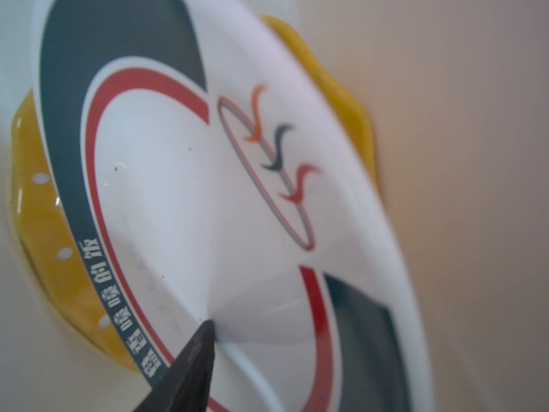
Find the distance between the surface at (58, 111) and the camera. (Unit: millimeters) Number only.
Answer:
108
At what distance from the camera does the surface at (187, 369) appear? (Unit: millimeters) Number only.
Answer:
69
Please give distance of the surface at (58, 111) from the surface at (312, 395). (Unit: millimeters) Number only.
Answer:
164
Report the depth value at the surface at (42, 252). (Unit: millimeters) Number only.
Answer:
141
